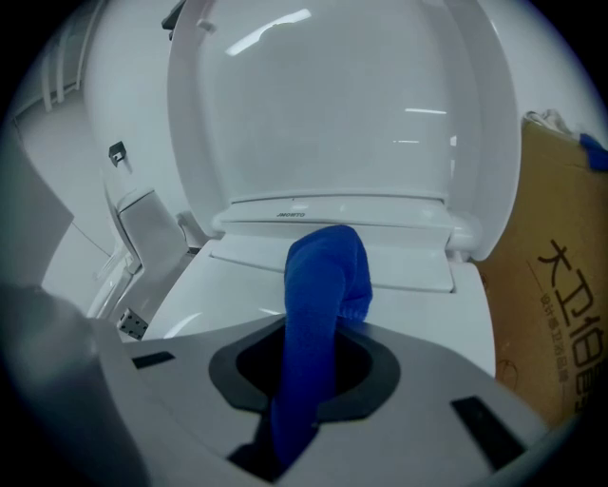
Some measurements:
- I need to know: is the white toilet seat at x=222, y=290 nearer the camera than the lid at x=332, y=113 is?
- nope
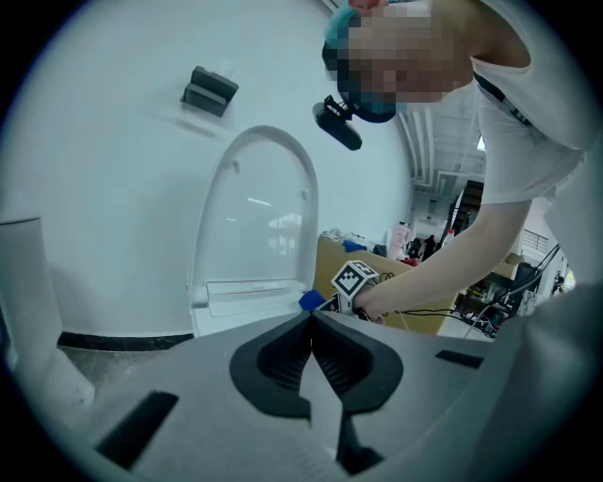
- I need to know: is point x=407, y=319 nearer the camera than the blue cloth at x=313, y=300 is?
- nope
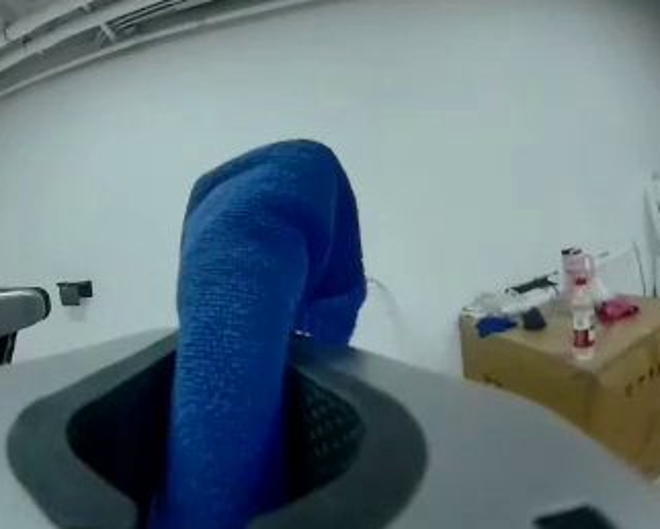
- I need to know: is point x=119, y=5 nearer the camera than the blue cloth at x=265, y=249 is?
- nope
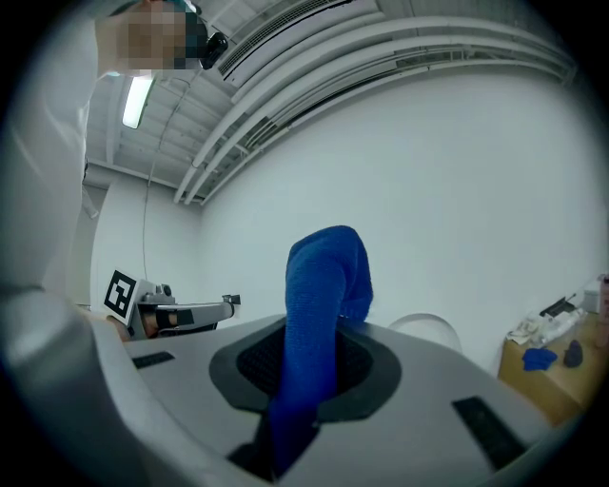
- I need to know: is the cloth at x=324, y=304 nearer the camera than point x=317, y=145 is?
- yep
